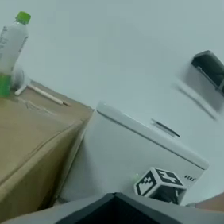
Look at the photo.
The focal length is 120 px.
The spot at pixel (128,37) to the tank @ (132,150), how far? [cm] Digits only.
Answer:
44.8
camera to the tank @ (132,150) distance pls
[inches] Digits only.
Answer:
10.3
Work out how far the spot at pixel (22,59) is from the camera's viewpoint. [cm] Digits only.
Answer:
47.5
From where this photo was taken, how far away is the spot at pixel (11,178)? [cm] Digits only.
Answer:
7.0
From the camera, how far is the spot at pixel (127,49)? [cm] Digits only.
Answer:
47.7
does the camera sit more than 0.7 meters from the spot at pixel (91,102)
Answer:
No
